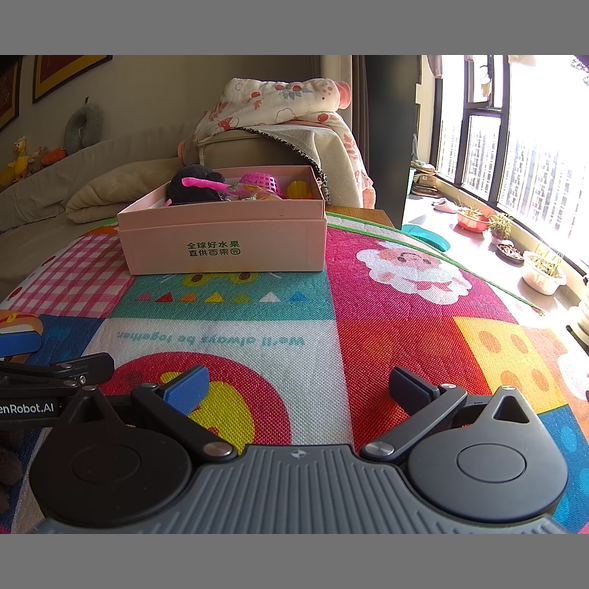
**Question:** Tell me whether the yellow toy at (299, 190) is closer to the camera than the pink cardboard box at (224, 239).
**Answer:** no

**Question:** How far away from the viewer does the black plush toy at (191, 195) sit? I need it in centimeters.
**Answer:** 28.0 cm or so.

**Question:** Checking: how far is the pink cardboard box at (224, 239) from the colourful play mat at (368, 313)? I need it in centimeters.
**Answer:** Approximately 13.4 cm.

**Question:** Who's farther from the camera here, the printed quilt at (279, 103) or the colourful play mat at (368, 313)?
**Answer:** The farther one is the printed quilt.

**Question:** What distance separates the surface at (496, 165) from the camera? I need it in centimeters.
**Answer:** 181.9 cm from the camera.

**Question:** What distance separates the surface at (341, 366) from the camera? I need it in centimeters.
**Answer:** I'd say 16.1 cm.

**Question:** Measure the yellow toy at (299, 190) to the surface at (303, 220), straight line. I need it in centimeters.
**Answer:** That's roughly 13.6 cm.

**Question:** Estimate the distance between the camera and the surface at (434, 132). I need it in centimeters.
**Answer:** About 270.1 cm from the camera.

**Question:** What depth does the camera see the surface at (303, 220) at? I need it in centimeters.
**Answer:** Close to 22.0 cm.

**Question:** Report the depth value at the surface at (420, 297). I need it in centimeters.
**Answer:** The depth is 21.8 cm.

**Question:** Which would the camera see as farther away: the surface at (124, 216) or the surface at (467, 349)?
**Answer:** Probably the surface at (124, 216).

